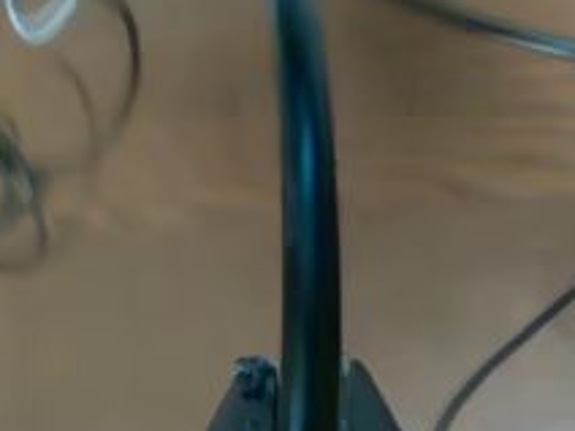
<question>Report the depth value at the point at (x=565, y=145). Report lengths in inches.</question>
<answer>That's 17.7 inches.</answer>
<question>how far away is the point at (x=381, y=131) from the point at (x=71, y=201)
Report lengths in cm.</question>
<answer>Looks like 25.2 centimetres.</answer>
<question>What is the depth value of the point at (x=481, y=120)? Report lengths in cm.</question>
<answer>About 47.8 centimetres from the camera.</answer>
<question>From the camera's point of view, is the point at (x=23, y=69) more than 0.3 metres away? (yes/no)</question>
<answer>yes</answer>
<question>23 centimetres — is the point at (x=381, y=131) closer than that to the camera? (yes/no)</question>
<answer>no</answer>
